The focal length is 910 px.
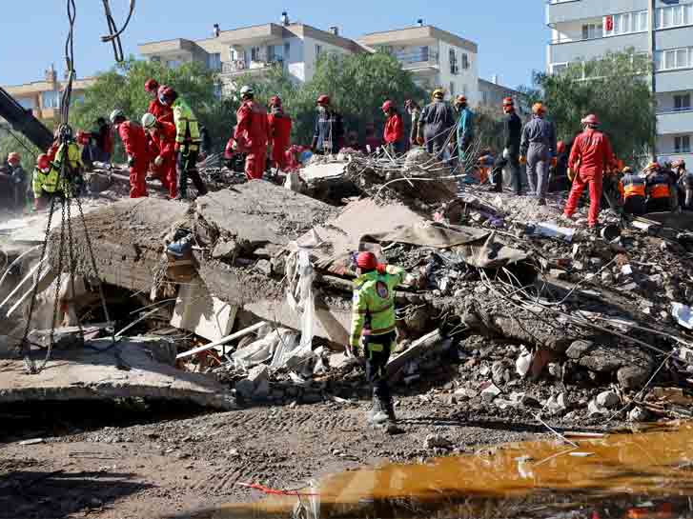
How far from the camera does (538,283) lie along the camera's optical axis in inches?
406

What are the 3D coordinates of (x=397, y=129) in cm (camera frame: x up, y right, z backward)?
(246, 97, -1709)

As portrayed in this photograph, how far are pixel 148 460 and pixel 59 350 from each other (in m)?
2.65

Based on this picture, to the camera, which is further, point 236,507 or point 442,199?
point 442,199

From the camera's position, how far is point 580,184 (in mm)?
13446

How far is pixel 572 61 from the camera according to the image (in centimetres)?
4984

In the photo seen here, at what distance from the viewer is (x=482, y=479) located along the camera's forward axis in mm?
6752

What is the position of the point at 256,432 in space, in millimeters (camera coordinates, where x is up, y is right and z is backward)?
(-1575, -813, -8274)

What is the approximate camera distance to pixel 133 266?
1179 cm

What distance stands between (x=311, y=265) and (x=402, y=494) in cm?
435

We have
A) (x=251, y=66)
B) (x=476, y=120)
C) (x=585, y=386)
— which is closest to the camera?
(x=585, y=386)

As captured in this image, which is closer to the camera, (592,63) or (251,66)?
(592,63)

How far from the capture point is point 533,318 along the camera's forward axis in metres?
9.53

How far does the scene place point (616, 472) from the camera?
269 inches

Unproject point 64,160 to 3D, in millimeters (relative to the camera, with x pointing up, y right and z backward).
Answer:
(835, -2376, -7705)

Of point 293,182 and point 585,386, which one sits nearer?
point 585,386

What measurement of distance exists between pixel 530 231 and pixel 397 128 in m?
5.03

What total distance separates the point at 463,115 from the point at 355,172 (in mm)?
2932

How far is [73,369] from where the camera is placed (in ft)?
29.3

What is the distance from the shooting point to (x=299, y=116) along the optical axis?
148ft

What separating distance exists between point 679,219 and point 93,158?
11.4m

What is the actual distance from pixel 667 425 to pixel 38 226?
886 cm

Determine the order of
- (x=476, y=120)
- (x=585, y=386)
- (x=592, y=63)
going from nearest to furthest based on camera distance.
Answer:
(x=585, y=386), (x=476, y=120), (x=592, y=63)
